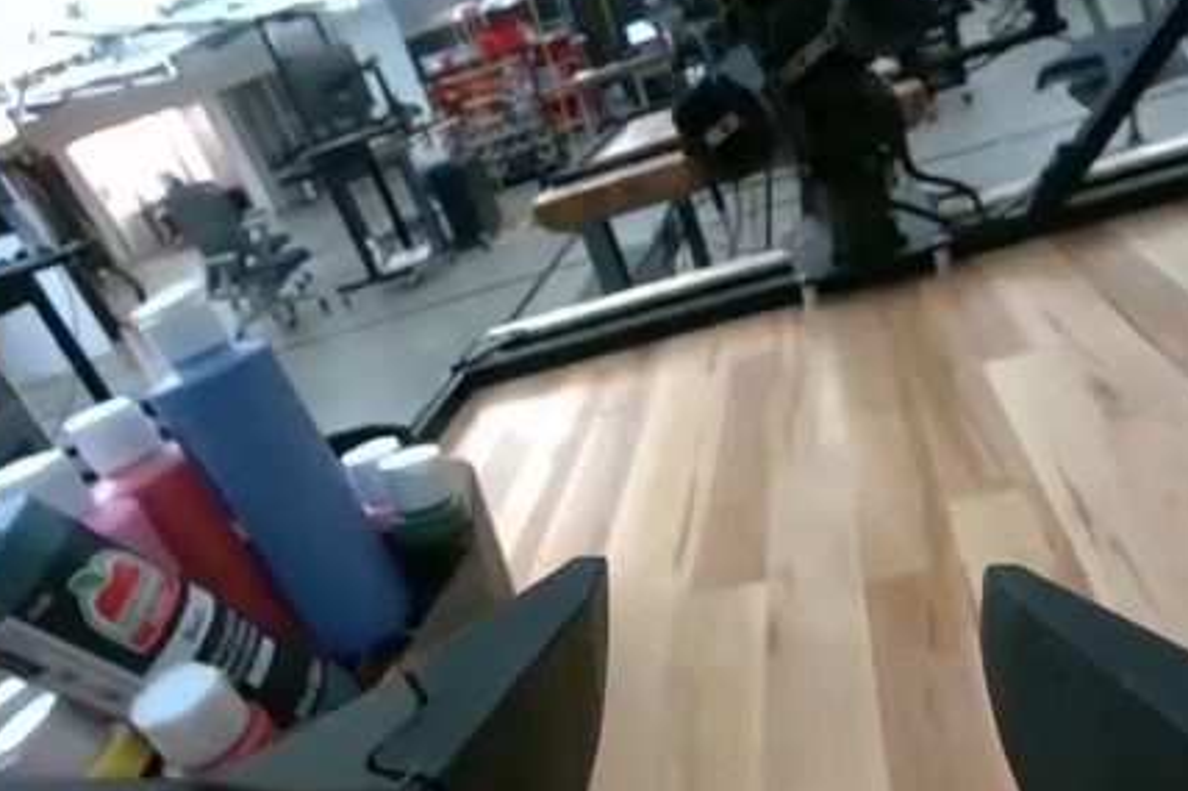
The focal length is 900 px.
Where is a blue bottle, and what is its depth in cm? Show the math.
Location: (226, 401)
Edges: (226, 504), (322, 438)
Size in the image = sqrt((322 - 226)^2 + (504 - 438)^2) = 116 px
Real size: about 4.5 cm
Distance = focal length * real size / size in the image = 900 * 4.5 / 116 = 34.9 cm
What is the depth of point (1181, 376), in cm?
46.1
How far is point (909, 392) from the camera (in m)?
0.540
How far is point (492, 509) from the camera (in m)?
0.574
